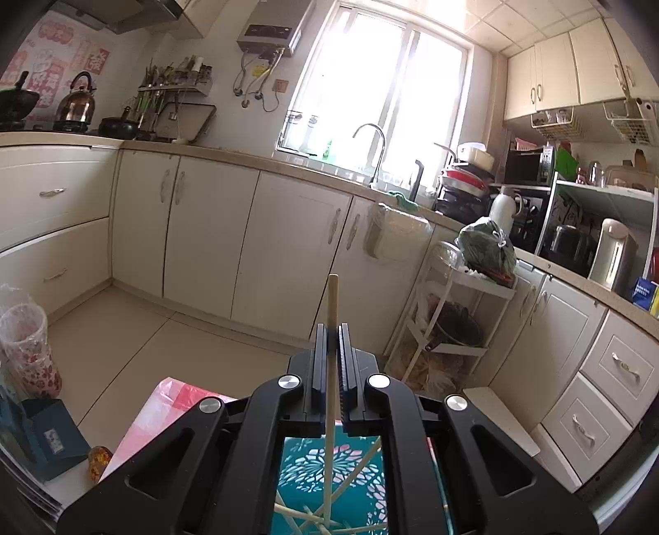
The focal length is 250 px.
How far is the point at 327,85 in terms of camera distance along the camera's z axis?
1.332 metres

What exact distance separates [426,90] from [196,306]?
1938 millimetres

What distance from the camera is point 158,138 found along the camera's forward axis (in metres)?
1.119

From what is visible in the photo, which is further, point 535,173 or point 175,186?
point 535,173

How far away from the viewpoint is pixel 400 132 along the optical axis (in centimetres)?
143.2

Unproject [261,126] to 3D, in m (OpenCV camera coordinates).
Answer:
(-0.395, -0.842, 1.308)

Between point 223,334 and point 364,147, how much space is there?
131.9 cm

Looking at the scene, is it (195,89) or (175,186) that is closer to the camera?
(175,186)

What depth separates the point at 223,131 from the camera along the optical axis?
50.89 inches

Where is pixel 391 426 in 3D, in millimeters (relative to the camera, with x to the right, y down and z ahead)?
(17, 44, 58)

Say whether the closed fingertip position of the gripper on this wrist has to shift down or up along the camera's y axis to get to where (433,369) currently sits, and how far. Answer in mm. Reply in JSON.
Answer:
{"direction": "down", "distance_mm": 377}

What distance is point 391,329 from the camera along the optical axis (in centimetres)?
112.6

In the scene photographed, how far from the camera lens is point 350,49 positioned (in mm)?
1253

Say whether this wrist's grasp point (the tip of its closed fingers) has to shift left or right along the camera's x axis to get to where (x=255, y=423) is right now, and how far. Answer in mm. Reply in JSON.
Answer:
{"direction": "left", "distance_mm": 20}

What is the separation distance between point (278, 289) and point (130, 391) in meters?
0.732

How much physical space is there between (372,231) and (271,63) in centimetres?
121.2

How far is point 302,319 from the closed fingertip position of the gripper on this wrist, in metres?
0.991

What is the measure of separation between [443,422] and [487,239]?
0.889 m

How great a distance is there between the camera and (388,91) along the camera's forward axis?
1348 millimetres

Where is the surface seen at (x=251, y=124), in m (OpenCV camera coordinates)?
(-0.454, -0.857, 1.300)

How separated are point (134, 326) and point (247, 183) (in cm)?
80.5

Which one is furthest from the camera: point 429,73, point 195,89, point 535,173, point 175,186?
point 429,73

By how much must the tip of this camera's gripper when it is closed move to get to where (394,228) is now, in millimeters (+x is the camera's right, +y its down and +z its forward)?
(231, -170, 716)

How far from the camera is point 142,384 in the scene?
0.635 metres

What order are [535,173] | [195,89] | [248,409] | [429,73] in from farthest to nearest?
[429,73], [195,89], [535,173], [248,409]

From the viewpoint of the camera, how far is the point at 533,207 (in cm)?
94.5

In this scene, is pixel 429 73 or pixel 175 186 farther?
pixel 429 73
